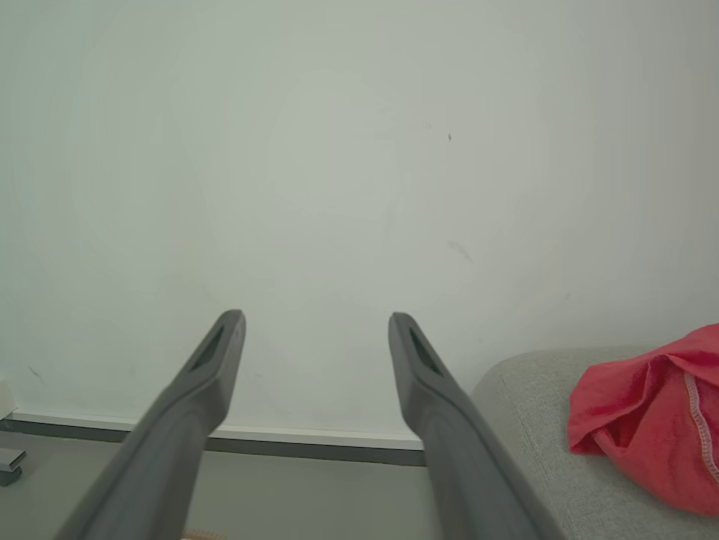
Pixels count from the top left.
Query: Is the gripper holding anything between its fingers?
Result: No, there is nothing between the gripper's fingers.
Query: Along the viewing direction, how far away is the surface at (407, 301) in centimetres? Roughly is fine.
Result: 61cm
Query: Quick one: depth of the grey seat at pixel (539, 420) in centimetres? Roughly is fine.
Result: 36cm
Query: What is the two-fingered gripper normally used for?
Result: Grasping and holding objects
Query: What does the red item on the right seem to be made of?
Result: It seems to be made of soft fabric.
